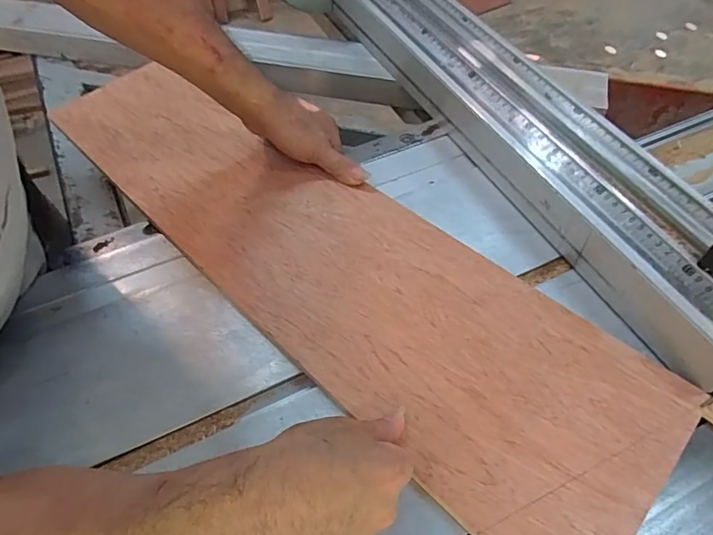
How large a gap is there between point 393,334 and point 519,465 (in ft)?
0.46

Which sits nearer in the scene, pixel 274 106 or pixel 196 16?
pixel 196 16

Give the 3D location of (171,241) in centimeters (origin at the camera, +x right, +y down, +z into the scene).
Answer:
(-18.0, -2.4, 47.6)

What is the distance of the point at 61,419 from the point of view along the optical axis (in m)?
0.37

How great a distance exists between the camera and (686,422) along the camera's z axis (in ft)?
1.11

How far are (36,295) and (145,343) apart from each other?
12.4 centimetres

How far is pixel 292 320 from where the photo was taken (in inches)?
16.19

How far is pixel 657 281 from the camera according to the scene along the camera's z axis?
369mm

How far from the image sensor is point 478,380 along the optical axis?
371 millimetres

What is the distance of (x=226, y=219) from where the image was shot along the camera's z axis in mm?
486

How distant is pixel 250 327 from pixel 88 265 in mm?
179

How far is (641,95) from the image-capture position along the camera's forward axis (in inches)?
47.90

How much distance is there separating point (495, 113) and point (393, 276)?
8.33 inches

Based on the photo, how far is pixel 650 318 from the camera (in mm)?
390

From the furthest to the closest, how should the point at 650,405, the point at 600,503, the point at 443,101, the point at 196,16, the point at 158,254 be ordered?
the point at 443,101
the point at 158,254
the point at 196,16
the point at 650,405
the point at 600,503

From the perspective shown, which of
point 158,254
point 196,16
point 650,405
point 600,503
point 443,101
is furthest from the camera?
point 443,101

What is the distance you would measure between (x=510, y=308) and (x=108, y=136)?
0.47 meters

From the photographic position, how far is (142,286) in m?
0.45

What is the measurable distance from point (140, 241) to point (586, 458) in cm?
44.4

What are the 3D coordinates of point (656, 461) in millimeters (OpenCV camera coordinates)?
(215, 139, 322)

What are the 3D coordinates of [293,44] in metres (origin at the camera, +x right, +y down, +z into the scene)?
(-0.087, -0.310, 0.711)

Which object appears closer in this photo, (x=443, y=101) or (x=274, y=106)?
(x=274, y=106)
